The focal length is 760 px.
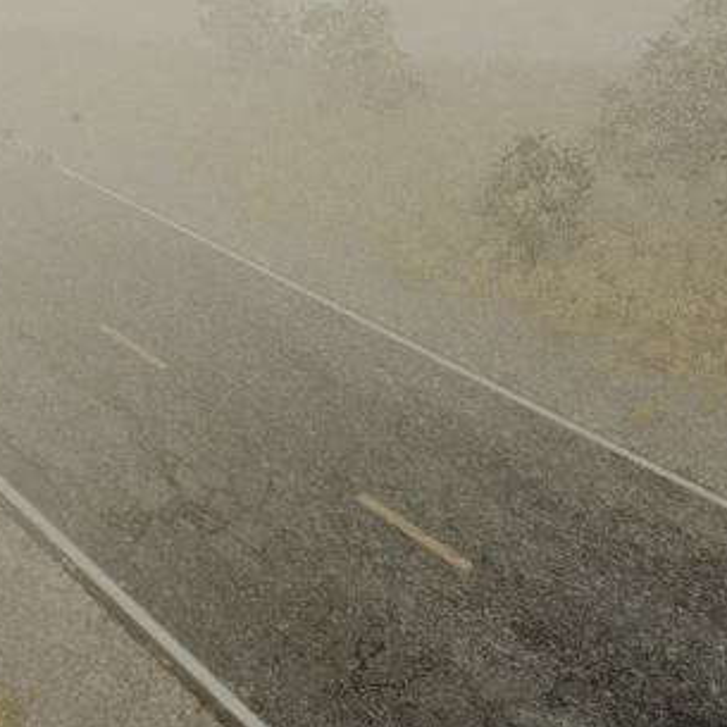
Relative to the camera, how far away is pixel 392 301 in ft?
55.0

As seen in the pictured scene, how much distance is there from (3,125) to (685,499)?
77.0 ft

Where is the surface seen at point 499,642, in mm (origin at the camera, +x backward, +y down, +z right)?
(-9958, 3828, 1861)

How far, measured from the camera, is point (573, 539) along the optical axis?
1121 cm

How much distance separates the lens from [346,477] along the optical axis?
1249cm

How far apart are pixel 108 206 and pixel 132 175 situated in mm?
2107

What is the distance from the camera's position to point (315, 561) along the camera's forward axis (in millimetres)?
11236

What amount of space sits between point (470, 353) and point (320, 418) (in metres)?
3.49

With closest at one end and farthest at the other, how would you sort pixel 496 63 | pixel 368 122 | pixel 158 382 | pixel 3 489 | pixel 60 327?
pixel 3 489 < pixel 158 382 < pixel 60 327 < pixel 368 122 < pixel 496 63

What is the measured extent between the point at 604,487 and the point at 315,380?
562 cm

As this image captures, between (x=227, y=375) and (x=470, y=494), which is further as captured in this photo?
(x=227, y=375)

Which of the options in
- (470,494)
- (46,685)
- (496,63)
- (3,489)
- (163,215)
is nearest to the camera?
(46,685)

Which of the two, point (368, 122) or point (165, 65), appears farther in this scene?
point (165, 65)

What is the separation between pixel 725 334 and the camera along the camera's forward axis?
48.8ft

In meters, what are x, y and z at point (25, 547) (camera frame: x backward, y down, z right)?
(-12.17, 3.01, -5.43)

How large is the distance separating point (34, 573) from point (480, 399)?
802 cm

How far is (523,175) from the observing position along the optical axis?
56.6ft

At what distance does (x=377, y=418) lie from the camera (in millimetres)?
13571

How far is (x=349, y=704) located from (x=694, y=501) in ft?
20.6

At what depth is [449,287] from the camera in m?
16.5

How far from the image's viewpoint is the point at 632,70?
2647 centimetres

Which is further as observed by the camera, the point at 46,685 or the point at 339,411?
the point at 339,411

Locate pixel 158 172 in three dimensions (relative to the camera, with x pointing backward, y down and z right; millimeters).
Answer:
(-22252, -5159, -5682)
